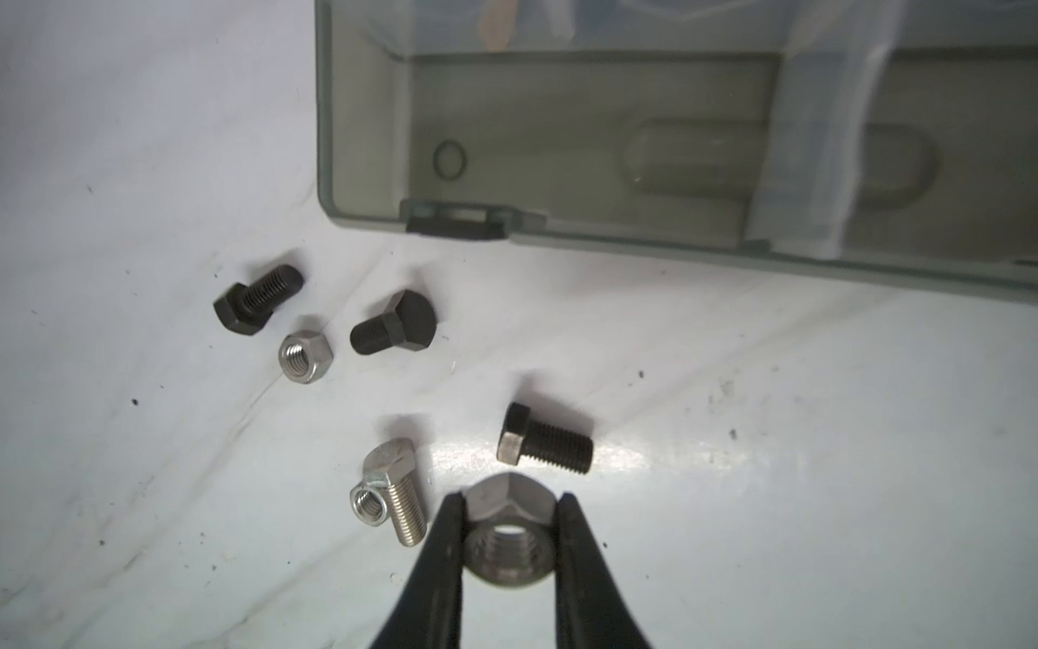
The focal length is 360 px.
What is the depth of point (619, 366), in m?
0.155
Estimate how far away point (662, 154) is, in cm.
13.7
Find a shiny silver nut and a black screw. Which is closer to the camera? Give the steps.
Shiny silver nut: pixel (304, 355), depth: about 19.5 cm
Black screw: pixel (538, 440), depth: about 15.1 cm
Comparison: 15.1 < 19.5
Answer: black screw
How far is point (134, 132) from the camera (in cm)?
21.0
